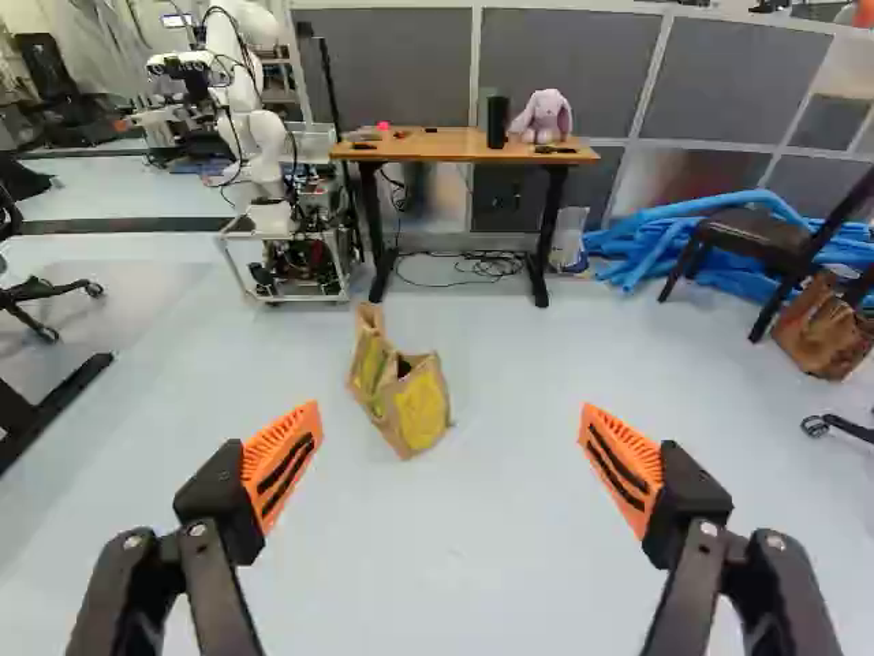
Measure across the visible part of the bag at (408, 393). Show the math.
True span ≈ 51.0 cm
Endpoints: (357, 324), (441, 438)
Apparent span = √((441 - 357)² + (438 - 324)²) = 142 px
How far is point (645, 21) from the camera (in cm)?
137.6
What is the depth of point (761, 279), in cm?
169.7
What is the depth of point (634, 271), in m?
1.72
